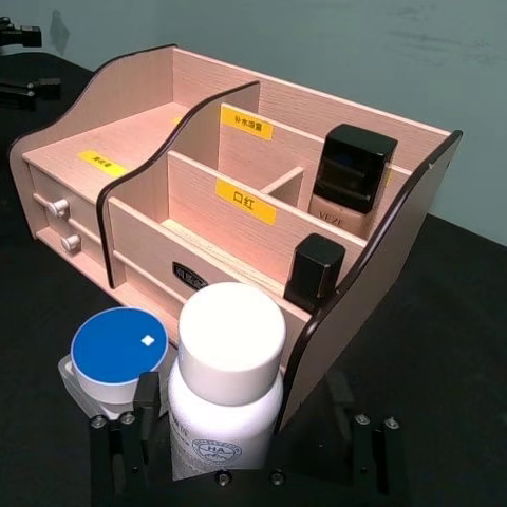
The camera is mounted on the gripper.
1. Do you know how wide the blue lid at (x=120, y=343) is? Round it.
0.05 m
